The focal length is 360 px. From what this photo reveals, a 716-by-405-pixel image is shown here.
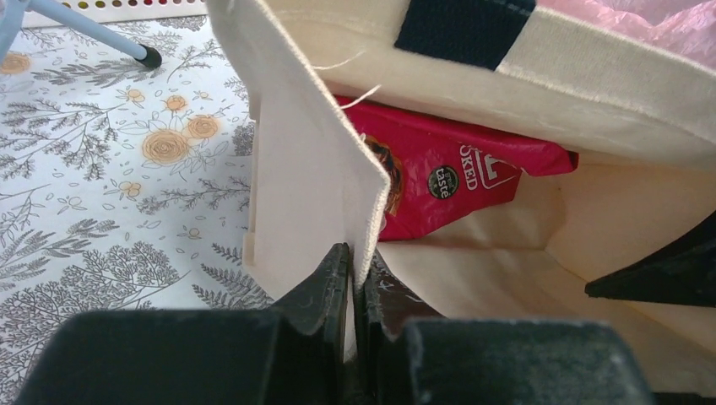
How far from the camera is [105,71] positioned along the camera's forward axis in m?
0.357

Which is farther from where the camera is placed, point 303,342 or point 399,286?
point 399,286

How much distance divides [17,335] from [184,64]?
11.28 inches

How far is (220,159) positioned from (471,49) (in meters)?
0.259

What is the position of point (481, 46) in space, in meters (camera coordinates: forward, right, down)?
(0.166, 0.056, -0.074)

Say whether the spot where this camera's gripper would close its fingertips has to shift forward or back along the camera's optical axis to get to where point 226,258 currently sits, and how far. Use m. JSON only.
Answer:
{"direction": "forward", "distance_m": 0.153}

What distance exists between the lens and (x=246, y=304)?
0.289 m

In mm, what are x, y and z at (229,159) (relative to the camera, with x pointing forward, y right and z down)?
(350, -126, -45)

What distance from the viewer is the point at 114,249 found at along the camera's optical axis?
11.03 inches

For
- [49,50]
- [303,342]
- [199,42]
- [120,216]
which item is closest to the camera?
[303,342]

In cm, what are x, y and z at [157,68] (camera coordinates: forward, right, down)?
(37.8, -21.3, -14.5)

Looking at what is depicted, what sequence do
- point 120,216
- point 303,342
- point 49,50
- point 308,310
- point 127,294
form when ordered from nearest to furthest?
1. point 303,342
2. point 308,310
3. point 127,294
4. point 120,216
5. point 49,50

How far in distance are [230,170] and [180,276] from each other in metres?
0.110

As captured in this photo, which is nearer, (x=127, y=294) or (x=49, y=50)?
(x=127, y=294)

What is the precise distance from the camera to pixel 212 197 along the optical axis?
0.325 m

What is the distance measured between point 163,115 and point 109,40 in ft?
0.239

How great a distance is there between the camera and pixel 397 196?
0.336 metres

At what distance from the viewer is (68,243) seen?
273mm

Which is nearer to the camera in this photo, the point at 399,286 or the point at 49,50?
the point at 399,286

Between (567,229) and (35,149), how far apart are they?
1.636 feet

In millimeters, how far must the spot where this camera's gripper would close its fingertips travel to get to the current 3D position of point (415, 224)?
207

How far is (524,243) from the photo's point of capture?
382 millimetres

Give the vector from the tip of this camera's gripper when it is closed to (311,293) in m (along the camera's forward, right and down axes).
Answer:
(-0.057, -0.010, 0.003)

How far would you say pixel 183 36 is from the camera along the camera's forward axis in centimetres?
41.0

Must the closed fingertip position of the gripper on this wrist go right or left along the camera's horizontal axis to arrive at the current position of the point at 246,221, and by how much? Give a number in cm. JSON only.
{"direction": "left", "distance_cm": 9.9}

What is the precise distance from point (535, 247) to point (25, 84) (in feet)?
1.693

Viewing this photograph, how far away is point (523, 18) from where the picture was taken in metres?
0.152
